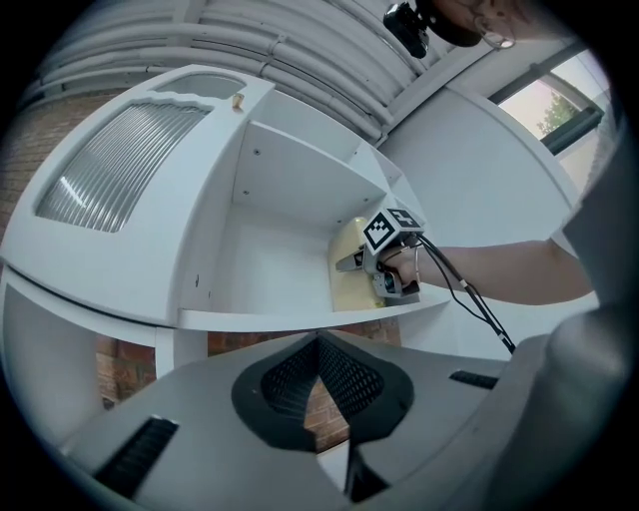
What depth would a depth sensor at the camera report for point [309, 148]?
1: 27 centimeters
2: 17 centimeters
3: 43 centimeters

1

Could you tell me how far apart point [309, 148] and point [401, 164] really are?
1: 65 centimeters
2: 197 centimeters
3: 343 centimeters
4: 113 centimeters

4

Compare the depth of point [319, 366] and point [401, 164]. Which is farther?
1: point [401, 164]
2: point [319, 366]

1

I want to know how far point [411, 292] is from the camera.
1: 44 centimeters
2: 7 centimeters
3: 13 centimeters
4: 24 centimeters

4

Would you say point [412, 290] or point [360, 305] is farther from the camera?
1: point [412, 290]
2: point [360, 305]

2

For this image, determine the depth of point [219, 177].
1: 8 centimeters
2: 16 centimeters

2

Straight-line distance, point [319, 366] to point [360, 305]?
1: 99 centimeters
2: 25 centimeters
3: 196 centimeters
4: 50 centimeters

2

